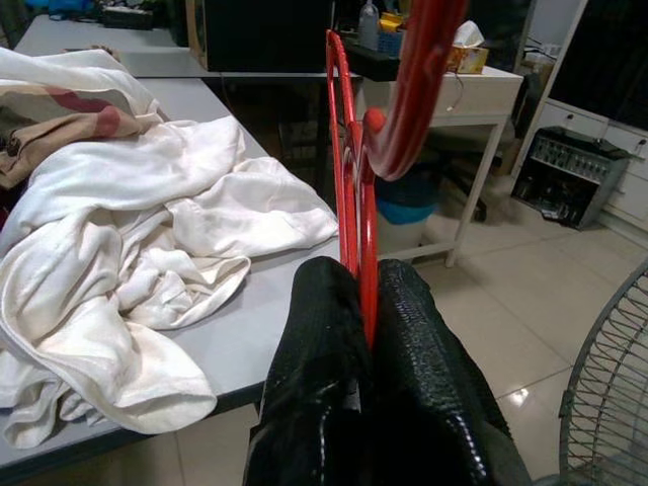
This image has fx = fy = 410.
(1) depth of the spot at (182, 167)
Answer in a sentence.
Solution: The camera is 32.8 cm from the spot at (182, 167).
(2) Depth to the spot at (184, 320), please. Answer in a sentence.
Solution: It's about 25.8 cm away.
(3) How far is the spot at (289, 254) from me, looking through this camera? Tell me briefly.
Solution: Approximately 33.7 cm.
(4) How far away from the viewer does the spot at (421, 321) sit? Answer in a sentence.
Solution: It's about 6.7 cm away.
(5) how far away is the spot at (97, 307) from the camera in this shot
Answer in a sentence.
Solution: It's 22.0 cm away.
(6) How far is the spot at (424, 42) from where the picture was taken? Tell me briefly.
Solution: Approximately 5.3 cm.
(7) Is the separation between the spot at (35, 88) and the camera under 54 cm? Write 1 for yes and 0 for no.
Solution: 1
